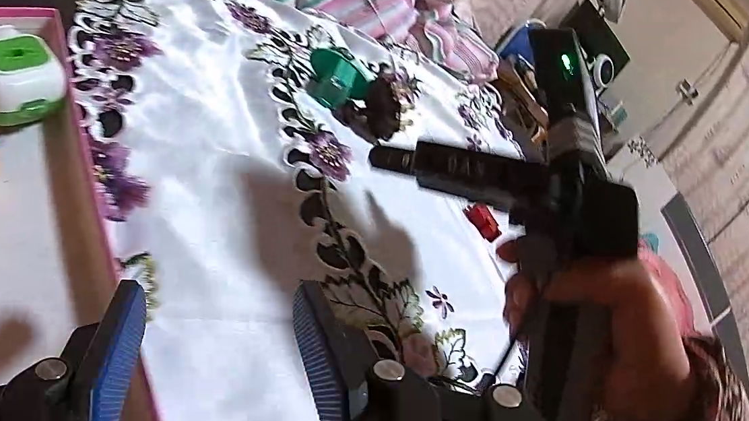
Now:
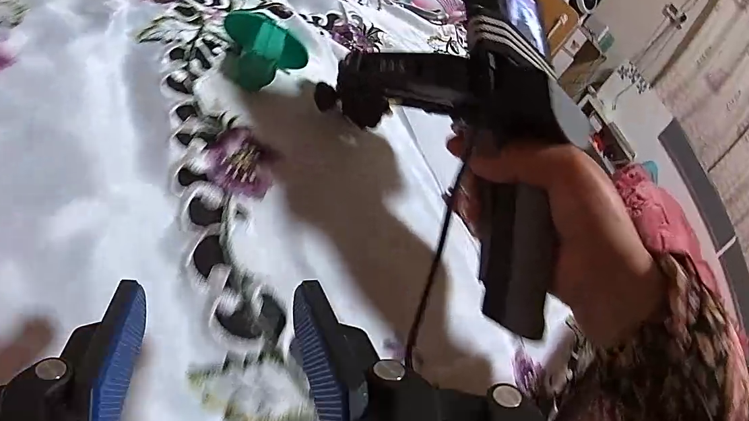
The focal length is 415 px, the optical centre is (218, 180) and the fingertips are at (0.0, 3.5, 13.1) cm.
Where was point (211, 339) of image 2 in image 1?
[317, 262]
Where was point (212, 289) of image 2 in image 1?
[315, 228]
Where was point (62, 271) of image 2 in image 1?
[215, 201]
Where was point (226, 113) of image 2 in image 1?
[315, 120]
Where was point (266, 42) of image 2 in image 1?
[342, 75]
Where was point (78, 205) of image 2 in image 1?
[221, 159]
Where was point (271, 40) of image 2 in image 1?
[345, 74]
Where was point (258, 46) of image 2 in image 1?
[336, 77]
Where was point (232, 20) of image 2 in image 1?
[318, 55]
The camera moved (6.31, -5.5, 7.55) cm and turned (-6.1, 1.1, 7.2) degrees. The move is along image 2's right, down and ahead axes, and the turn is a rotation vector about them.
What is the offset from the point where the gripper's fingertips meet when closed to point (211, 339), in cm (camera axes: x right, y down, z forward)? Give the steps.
In image 1: (317, 262)
Lens distortion: small
With the camera's turn undone = (317, 262) rotated by (6.1, -1.1, -7.2) degrees = (314, 204)
Shift in y = 204 − 339 = -135 px
Pixels from centre = 204 − 180 = 24 px
Depth = (focal length × move down − pixels from centre × move ahead) / shift = (415 × (-5.5) − 24 × 7.55) / (-135) = (-2282.5 − 181.2) / (-135) = -2463.7 / (-135) = 18.2 cm
Right of the camera ≈ -0.3 cm
Down from the camera ≈ 7.4 cm
Offset = (right, down, depth) − fingertips = (-0.3, 7.4, 18.2) − (0.0, 3.5, 13.1) = (-0.3, 3.9, 5.1) cm
Is that point where the fingertips would close? no
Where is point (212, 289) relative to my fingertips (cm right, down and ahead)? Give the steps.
In image 1: (315, 228)
Lens distortion: small
With the camera's turn undone = (315, 228) rotated by (6.1, -1.1, -7.2) degrees = (309, 172)
Shift in y = 172 − 289 = -117 px
Pixels from centre = 172 − 180 = -8 px
Depth = (focal length × move down − pixels from centre × move ahead) / shift = (415 × (-5.5) − (-8) × 7.55) / (-117) = (-2282.5 − (-60.4)) / (-117) = -2222.1 / (-117) = 19.0 cm
Right of the camera = (x − centre x) × depth / focal length = (212 − 218) × 19.0 / 415 = -0.3 cm
Down from the camera = (y − centre y) × depth / focal length = (289 − 180) × 19.0 / 415 = 5.0 cm
Offset = (right, down, depth) − fingertips = (-0.3, 5.0, 19.0) − (0.0, 3.5, 13.1) = (-0.3, 1.5, 5.9) cm
Is that point where the fingertips would close? no
